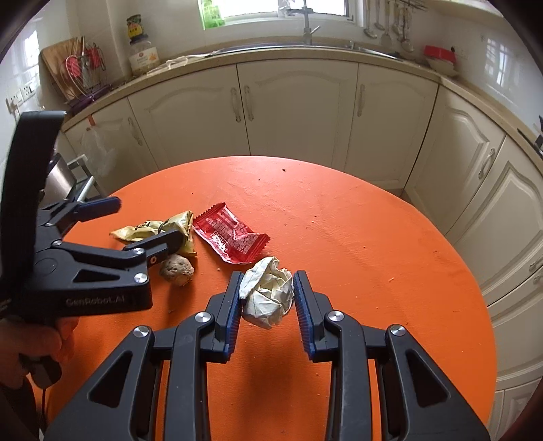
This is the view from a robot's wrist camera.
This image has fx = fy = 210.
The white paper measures 3 cm across.
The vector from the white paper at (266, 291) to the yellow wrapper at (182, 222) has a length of 9 cm.
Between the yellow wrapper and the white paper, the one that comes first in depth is the white paper.
